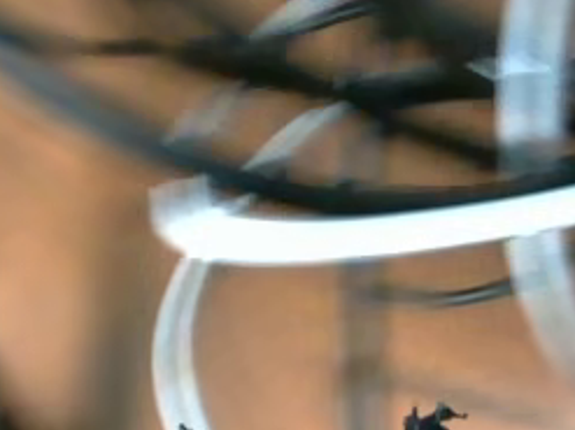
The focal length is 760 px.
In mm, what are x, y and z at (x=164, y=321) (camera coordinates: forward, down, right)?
(416, 59, -68)

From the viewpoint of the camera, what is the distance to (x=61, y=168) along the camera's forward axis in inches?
22.26

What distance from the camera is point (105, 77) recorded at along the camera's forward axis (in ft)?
1.461

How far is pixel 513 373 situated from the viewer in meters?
0.257

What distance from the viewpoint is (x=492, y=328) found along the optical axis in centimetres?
26.8

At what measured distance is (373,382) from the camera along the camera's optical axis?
11.81 inches

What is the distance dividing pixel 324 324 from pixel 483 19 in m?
0.143

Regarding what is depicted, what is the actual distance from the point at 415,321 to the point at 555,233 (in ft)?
0.210

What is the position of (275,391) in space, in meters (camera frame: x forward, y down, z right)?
(0.338, 0.079, -0.005)

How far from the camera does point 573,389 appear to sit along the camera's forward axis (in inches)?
9.45

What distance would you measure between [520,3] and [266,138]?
0.146 m

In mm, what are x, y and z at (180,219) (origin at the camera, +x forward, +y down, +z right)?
(431, 3, -61)

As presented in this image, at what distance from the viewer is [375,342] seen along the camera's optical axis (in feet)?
0.998

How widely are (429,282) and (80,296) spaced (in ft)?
0.912

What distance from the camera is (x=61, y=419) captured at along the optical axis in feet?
1.540

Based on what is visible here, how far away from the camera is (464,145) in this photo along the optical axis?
297 mm

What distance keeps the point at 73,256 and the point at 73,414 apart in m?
0.110
